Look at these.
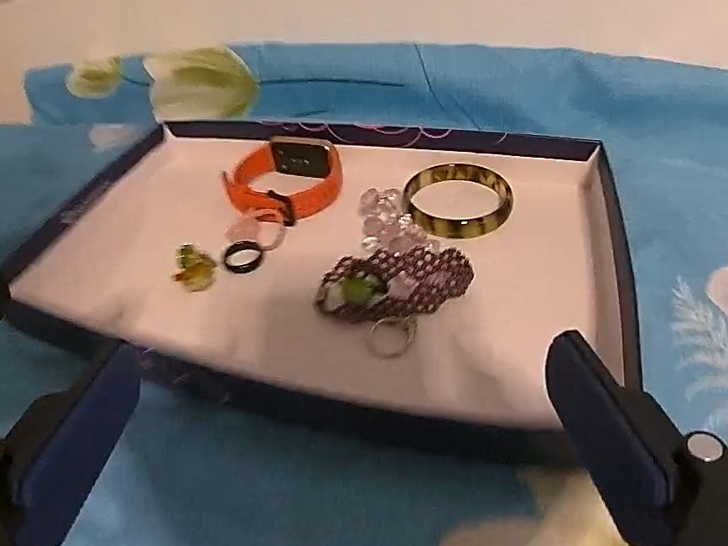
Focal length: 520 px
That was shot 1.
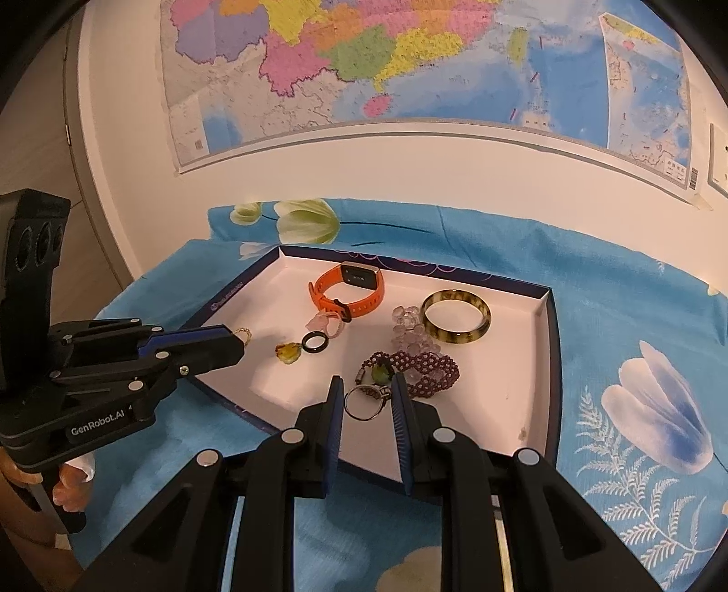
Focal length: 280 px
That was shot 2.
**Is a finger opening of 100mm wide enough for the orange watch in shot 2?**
yes

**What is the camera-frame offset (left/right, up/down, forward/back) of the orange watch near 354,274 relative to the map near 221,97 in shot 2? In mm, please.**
240mm right / 337mm down / 53mm back

